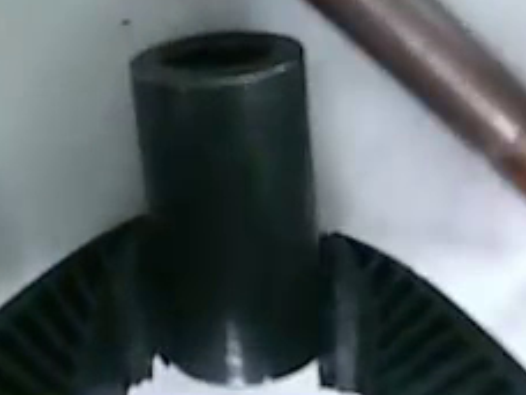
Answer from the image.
- If the gripper fingers can only open to 3.7 cm, is the black sleeve located at 224,202 too wide to fit between them?
- no
- With the black sleeve located at 224,202 as the goal, is the required motion of the copper bolt located at 418,63 to the left or to the right in the image?
- left
- To head to the copper bolt located at 418,63, should the black sleeve located at 224,202 move down or up in the image?
- up
